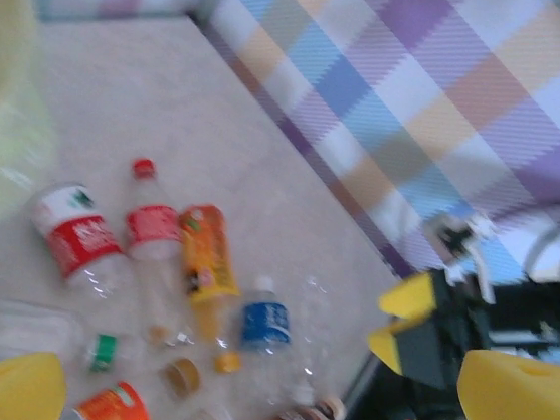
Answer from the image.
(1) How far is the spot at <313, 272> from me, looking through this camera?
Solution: 64.4 centimeters
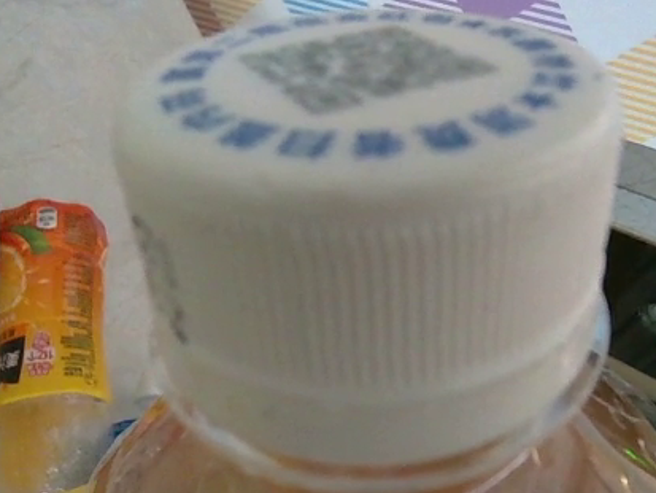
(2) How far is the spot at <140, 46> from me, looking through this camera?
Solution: 62.1 centimeters
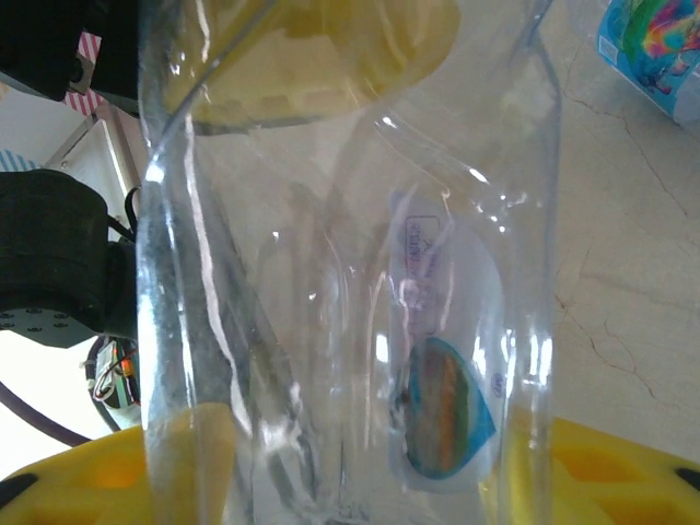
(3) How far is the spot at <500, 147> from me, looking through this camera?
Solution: 24.6 centimeters
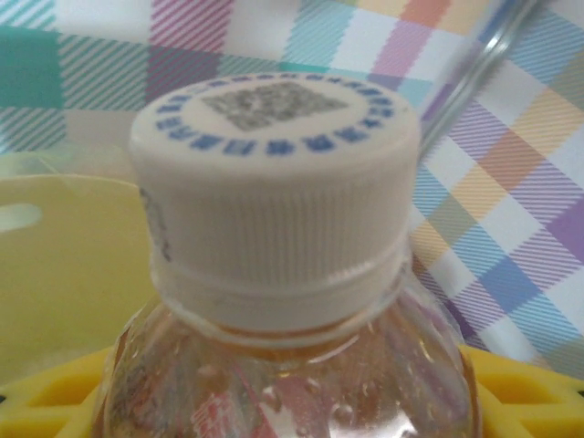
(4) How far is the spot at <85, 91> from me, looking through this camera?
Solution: 40.5 centimeters
